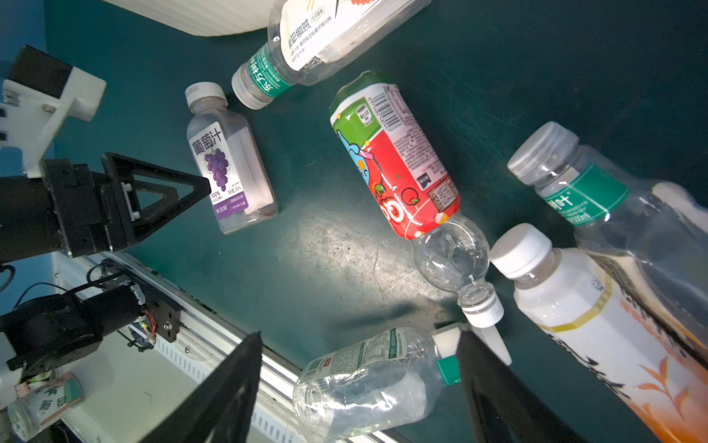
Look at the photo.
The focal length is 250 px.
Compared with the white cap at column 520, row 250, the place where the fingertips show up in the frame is lower.
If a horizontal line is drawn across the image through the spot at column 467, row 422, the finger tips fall above it.
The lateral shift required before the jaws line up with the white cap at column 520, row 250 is 12.0 cm right.
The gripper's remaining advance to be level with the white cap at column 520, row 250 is 8.8 cm.
